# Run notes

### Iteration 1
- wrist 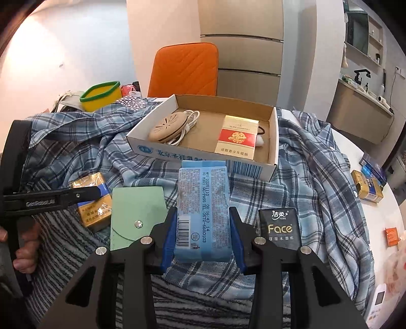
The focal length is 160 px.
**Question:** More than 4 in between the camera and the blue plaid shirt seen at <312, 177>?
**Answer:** Yes

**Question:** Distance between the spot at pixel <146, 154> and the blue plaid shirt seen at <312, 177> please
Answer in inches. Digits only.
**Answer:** 11.0

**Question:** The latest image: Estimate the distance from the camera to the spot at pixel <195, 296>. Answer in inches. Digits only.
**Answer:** 4.0

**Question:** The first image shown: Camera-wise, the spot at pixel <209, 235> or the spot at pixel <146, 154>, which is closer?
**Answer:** spot at pixel <209, 235>


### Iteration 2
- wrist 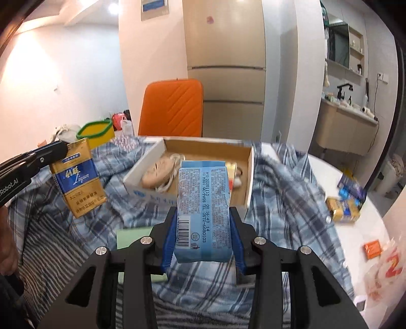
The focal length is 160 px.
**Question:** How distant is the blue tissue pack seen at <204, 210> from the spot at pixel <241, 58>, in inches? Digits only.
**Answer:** 40.1

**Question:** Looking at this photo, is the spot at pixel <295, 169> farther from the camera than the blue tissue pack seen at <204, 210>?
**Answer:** Yes

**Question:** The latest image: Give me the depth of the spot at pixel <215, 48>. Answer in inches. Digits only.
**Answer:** 29.7


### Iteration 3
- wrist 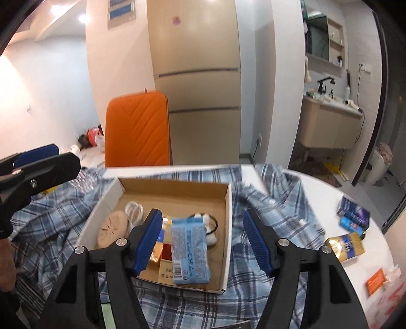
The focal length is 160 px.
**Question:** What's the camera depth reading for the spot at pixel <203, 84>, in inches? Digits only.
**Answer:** 32.0

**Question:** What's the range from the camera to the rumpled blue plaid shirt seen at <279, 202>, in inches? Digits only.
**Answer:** 10.8

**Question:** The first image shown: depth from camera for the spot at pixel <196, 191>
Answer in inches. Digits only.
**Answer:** 4.6


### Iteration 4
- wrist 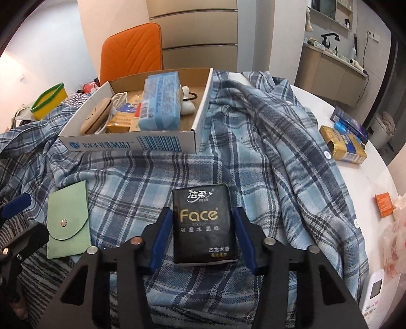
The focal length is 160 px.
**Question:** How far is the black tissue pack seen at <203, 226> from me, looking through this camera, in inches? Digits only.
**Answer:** 4.3

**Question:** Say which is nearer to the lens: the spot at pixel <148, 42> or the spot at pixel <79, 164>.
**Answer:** spot at pixel <79, 164>

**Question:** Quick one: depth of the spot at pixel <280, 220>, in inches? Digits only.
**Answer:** 4.8

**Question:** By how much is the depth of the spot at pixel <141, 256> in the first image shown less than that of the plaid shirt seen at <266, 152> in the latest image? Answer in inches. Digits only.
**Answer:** 4.2

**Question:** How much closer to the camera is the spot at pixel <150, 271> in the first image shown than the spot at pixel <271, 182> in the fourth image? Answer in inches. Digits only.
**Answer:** 3.4

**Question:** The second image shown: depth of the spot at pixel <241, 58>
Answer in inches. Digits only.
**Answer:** 30.4

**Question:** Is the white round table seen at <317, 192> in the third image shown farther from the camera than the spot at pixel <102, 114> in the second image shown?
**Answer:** No

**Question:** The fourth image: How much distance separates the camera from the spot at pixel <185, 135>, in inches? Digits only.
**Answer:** 5.8

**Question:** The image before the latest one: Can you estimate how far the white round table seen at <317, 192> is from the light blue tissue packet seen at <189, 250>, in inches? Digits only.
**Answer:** 12.4

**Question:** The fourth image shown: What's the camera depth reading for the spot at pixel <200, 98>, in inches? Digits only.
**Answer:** 9.6

